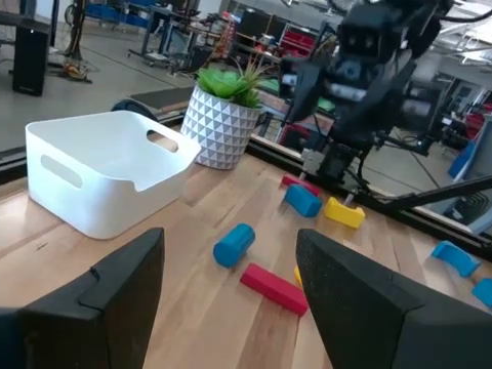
- How far does the red bar seen at (259, 280) sit to either side of the jaws, in inches? Roughly is fine. Return JSON. Positive means left.
- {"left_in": -2}
- As viewed from the wrist camera, by how much is the blue cylinder seen at (232, 246) above or below the gripper's line, in inches? Roughly is fine. Return JSON. Positive means down.
- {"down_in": 5}
- Along the line the hand is pointing, how far ahead of the fingertips does the white bin seen at (79, 183) lie, in inches? Roughly is fine. Return JSON.
- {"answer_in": 9}
- How far does the blue cylinder seen at (232, 246) lie from the point of view of this shot, in inches? Roughly is fine. Return JSON.
- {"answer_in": 15}
- In the robot's wrist image, does the tool tip move up or down to aim at the red bar seen at (259, 280)? Return JSON.
- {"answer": "down"}
- Relative to where the hand is now, is the white bin seen at (79, 183) left or right? Return JSON.
- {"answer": "left"}
- how far ahead of the gripper tips is the red bar seen at (259, 280) along its axis
In inches, please. Roughly is fine. Return JSON.
- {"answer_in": 8}
